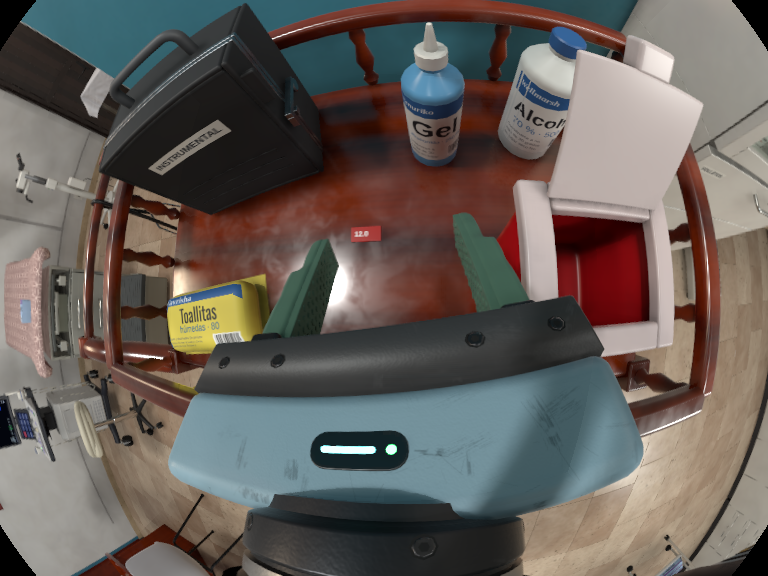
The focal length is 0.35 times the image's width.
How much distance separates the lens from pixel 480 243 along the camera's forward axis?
0.109 metres

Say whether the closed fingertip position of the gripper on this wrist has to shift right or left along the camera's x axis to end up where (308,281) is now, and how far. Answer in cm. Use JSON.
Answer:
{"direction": "left", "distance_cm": 3.9}

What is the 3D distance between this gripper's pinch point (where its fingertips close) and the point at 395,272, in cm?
15.6

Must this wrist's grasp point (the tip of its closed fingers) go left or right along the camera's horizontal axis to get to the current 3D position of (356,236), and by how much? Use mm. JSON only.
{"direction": "left", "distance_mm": 37}

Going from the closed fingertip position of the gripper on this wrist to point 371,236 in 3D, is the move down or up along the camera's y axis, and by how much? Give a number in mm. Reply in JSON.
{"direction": "up", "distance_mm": 33}

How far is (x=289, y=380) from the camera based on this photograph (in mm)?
61

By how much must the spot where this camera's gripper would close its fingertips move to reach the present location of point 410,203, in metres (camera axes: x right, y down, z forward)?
(0.026, -0.072, 0.156)

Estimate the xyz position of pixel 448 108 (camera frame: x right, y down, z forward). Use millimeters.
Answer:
(55, -153, 193)

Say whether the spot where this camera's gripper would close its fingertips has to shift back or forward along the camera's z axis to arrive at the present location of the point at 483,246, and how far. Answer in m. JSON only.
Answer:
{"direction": "back", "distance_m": 0.043}

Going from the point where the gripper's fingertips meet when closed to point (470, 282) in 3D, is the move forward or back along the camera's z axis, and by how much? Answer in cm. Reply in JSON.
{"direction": "back", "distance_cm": 3.3}

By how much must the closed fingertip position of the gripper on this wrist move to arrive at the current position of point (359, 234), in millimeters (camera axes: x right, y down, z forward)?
(-33, -36, 161)

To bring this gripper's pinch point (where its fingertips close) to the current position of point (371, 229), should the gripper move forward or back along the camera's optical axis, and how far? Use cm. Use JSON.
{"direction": "forward", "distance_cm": 15.9}

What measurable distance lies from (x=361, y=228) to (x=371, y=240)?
0.063ft

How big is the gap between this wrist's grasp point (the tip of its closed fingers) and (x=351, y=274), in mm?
170

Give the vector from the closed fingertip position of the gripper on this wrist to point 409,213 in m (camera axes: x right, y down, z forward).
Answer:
(0.025, -0.060, 0.156)

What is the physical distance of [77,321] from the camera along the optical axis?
2.537 feet

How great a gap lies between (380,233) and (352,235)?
33mm

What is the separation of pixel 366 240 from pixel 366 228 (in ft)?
0.047

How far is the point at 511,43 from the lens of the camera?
34.6 centimetres

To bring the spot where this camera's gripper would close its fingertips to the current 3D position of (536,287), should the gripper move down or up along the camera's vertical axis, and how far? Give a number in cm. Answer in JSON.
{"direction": "down", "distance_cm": 2.6}
